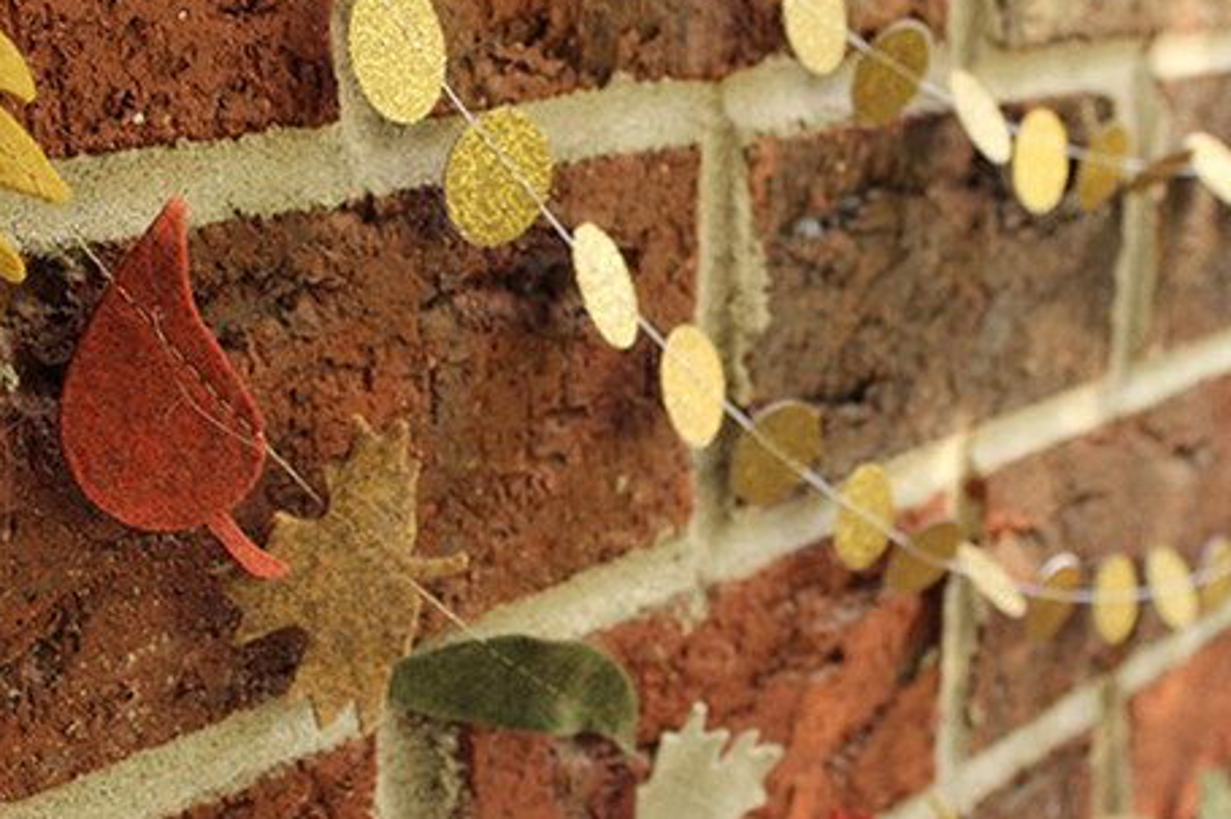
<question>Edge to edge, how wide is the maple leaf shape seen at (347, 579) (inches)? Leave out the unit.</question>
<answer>1.3</answer>
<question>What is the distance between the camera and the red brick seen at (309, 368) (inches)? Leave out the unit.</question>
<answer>13.2</answer>
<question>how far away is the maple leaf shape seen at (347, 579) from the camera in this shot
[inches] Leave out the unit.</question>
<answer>13.3</answer>
